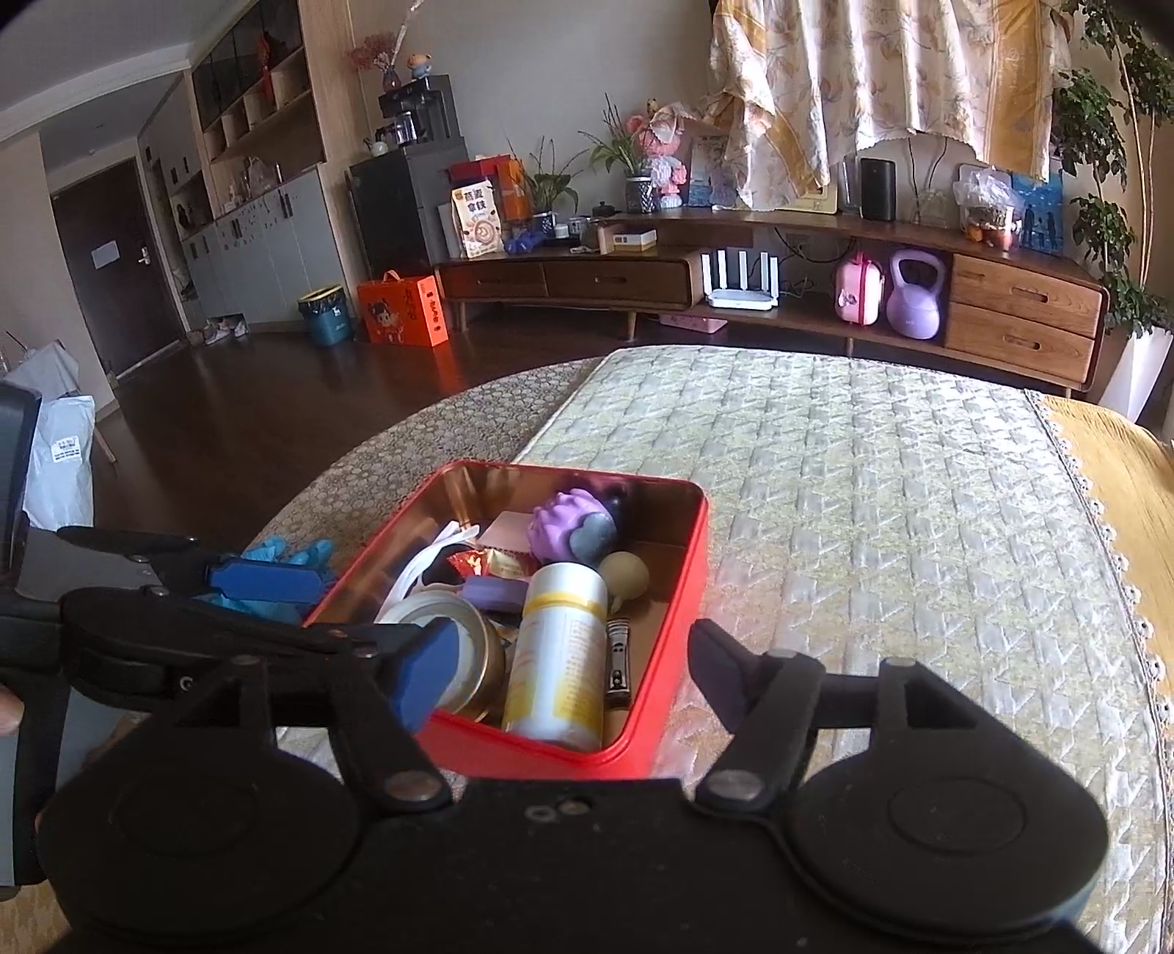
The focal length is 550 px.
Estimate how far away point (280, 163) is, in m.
2.538
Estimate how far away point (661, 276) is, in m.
1.702
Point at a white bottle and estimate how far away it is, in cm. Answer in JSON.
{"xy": [560, 650], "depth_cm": 24.3}
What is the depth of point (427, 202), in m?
2.047
